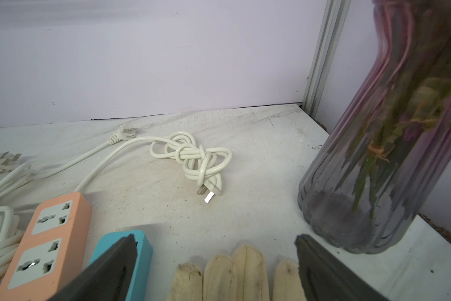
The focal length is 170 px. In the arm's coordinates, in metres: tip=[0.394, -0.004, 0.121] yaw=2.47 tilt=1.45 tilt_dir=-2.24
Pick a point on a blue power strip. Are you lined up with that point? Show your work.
Blue power strip: at (136, 293)
Where the gripper would land if it went straight down: below the picture
Gap right in the picture: about -0.072 m
Gap up in the picture: about 0.007 m
Picture right, in the arm's axes = (cos(yaw), sin(yaw)) = (cos(2.47), sin(2.47)) = (-0.783, 0.622)
Picture up, in the arm's axes = (-sin(yaw), cos(yaw)) = (-0.622, -0.783)
Move = gap right * picture right + gap up * picture up = -0.072 * (-0.783, 0.622) + 0.007 * (-0.622, -0.783) = (0.052, -0.050) m
New position = tip + move = (0.394, -0.004) + (0.052, -0.050) = (0.446, -0.054) m
Distance to move = sqrt(0.052^2 + (-0.050)^2) = 0.072 m
Lined up (within 0.02 m)? 0.072 >= 0.02, so no
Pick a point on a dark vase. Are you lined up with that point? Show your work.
Dark vase: at (370, 179)
Where the gripper would land if it went straight down: below the picture
Gap right in the picture: about 0.143 m
Gap up in the picture: about 0.064 m
Picture right, in the arm's axes = (cos(yaw), sin(yaw)) = (cos(2.47), sin(2.47)) = (-0.783, 0.622)
Picture up, in the arm's axes = (-sin(yaw), cos(yaw)) = (-0.622, -0.783)
Move = gap right * picture right + gap up * picture up = 0.143 * (-0.783, 0.622) + 0.064 * (-0.622, -0.783) = (-0.152, 0.039) m
New position = tip + move = (0.394, -0.004) + (-0.152, 0.039) = (0.242, 0.035) m
Distance to move = sqrt((-0.152)^2 + 0.039^2) = 0.157 m
Lined up (within 0.02 m)? 0.157 >= 0.02, so no
